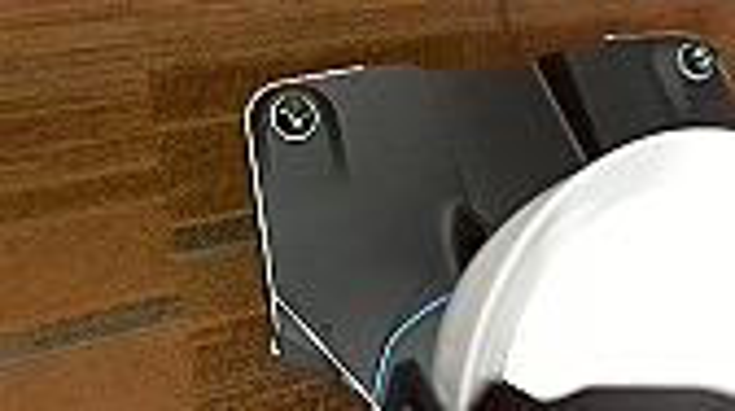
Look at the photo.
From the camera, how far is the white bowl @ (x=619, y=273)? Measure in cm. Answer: Approximately 14.1 centimeters.
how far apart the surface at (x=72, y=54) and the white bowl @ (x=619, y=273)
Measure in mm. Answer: Estimated: 858 millimeters.
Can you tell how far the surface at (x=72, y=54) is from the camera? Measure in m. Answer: It's roughly 0.684 meters from the lens.
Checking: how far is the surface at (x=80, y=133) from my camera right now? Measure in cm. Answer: Its depth is about 66.9 centimeters.
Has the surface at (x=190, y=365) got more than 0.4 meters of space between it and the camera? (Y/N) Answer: Y
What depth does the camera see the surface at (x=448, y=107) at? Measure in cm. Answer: 53.3 centimeters.
